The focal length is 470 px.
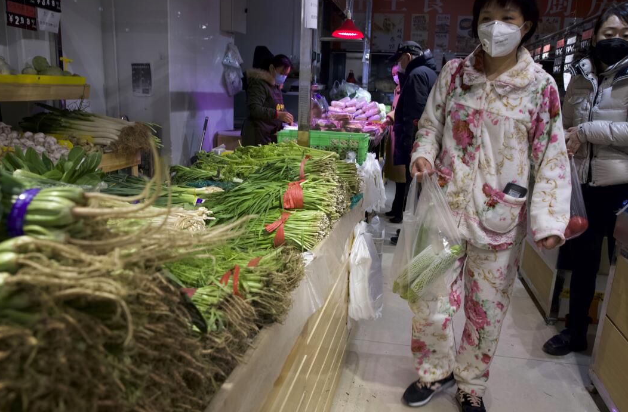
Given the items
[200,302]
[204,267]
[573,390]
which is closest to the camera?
[200,302]

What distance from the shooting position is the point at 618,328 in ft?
7.54

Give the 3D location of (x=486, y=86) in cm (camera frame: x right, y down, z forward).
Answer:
(73, -51, 200)

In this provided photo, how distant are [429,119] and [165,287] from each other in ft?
5.76

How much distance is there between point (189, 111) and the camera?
5.20 metres

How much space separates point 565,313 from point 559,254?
478 mm

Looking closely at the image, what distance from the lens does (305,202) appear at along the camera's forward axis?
1967mm

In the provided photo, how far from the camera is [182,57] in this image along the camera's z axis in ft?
16.2

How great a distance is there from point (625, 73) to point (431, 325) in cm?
169

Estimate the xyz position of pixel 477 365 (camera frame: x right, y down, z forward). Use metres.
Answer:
(0.78, 0.76, 2.23)

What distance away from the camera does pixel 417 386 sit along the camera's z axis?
242 centimetres

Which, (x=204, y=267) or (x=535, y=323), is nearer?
(x=204, y=267)

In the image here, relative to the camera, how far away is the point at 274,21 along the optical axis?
25.1 feet

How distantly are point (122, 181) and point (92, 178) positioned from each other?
708mm

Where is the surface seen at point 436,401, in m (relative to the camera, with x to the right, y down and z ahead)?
(0.63, 1.01, 2.42)

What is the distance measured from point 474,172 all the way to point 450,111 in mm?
301

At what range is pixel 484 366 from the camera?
2.22 meters

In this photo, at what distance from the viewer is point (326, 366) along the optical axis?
208 cm

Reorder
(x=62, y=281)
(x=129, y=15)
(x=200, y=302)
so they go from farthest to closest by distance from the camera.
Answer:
(x=129, y=15) → (x=200, y=302) → (x=62, y=281)

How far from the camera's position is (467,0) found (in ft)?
29.3

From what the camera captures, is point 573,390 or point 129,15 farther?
point 129,15

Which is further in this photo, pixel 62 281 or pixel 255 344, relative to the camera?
pixel 255 344

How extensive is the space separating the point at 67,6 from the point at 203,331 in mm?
4439
